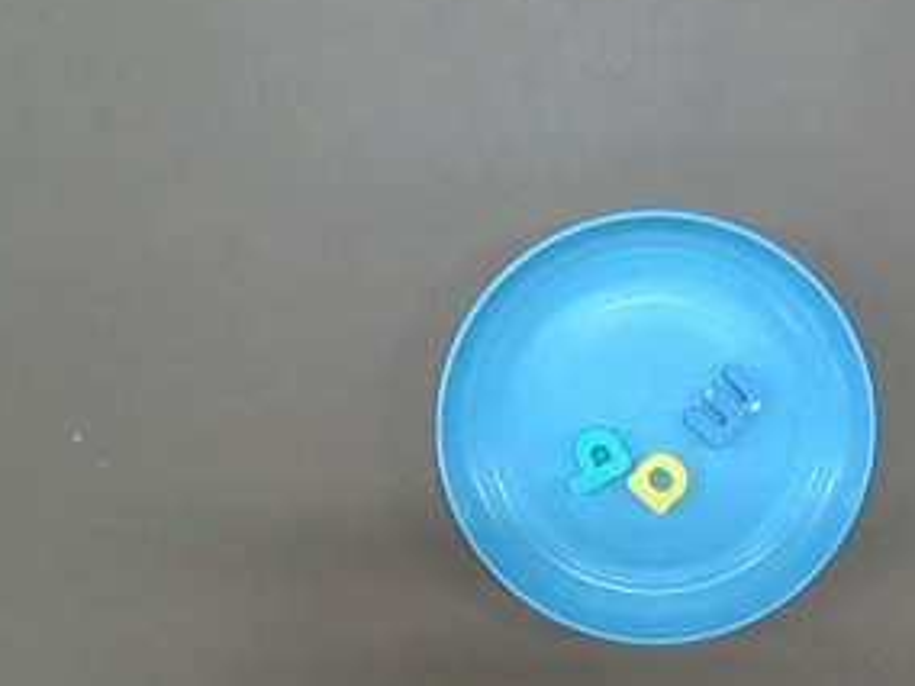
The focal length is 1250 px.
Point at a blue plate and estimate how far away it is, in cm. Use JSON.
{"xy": [655, 394], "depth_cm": 57.8}
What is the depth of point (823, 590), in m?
0.592
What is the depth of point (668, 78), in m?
0.574
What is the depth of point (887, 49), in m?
0.574
